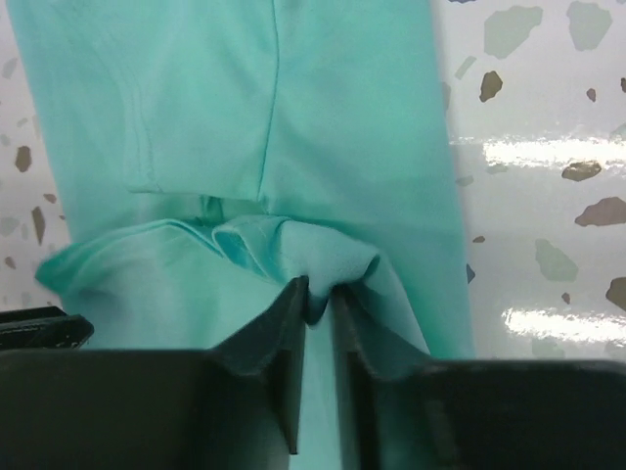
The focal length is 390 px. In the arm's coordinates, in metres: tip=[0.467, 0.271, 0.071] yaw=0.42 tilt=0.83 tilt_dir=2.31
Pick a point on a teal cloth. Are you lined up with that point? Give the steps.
Teal cloth: at (240, 146)
Going straight down, the gripper lands at: (317, 287)
Offset right in the picture ≈ -0.051 m
Offset up in the picture ≈ 0.060 m
Picture right, in the arm's axes = (cos(yaw), sin(yaw)) = (cos(0.42), sin(0.42)) = (0.913, 0.408)
Picture up, in the arm's axes = (-sin(yaw), cos(yaw)) = (-0.408, 0.913)
Move = offset right * picture right + offset up * picture up = -0.051 * (0.913, 0.408) + 0.060 * (-0.408, 0.913) = (-0.071, 0.034) m
Goal = tip + move = (0.467, 0.271) + (-0.071, 0.034) = (0.396, 0.305) m
Distance to move = sqrt((-0.071)^2 + 0.034^2) = 0.079 m
Lined up (within 0.02 m)? 0.079 >= 0.02, so no
